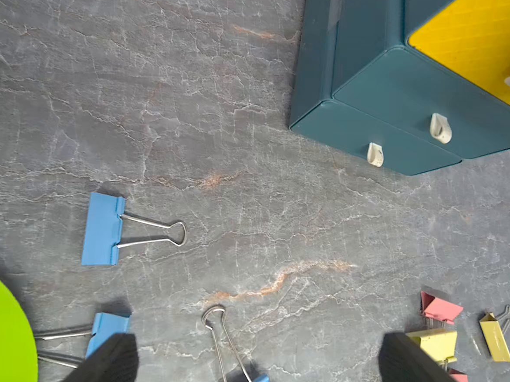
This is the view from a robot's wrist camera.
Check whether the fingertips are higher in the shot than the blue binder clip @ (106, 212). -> no
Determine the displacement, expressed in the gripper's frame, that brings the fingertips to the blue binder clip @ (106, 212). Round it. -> left: 0.12 m, then down: 0.04 m, then forward: 0.13 m
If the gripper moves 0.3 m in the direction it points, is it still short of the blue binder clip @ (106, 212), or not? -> no
